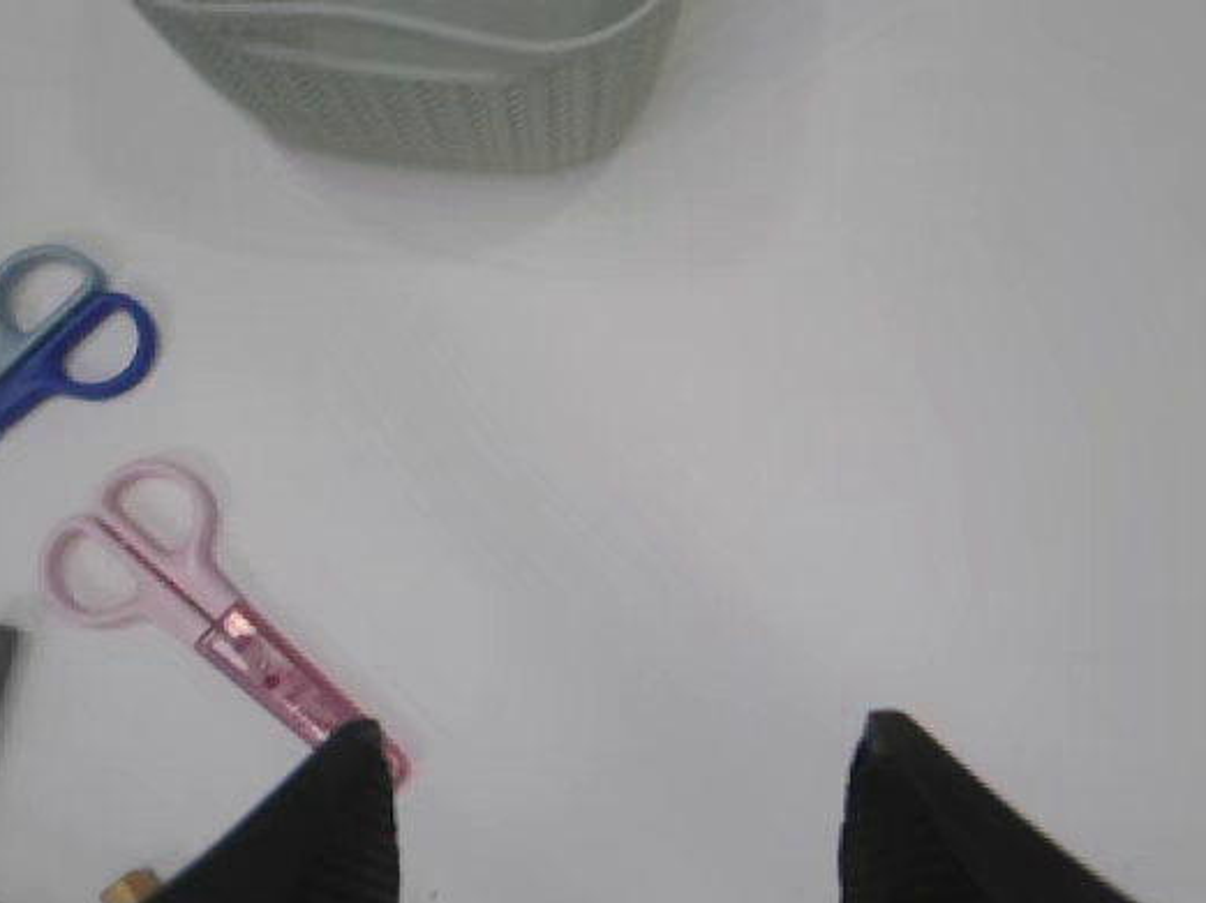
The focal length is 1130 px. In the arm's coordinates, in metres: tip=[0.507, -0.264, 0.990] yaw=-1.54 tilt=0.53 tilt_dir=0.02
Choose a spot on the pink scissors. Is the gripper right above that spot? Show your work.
Pink scissors: pixel (185, 594)
Where the gripper would land: (598, 671)
Error right in the image ≈ -0.118 m
Error up in the image ≈ 0.024 m
Image right, in the arm's axes = (cos(yaw), sin(yaw)) = (cos(-1.54), sin(-1.54)) = (0.031, -1.000)
Image up, in the arm's axes = (-sin(yaw), cos(yaw)) = (1.000, 0.031)
Move = error right · image right + error up · image up = -0.118 · (0.031, -1.000) + 0.024 · (1.000, 0.031) = (0.020, 0.119) m
New position = tip + move = (0.507, -0.264) + (0.020, 0.119) = (0.527, -0.145) m
Distance to move = √(0.020² + 0.119²) = 0.121 m
Lined up (within 0.02 m)? 0.121 ≥ 0.02, so no
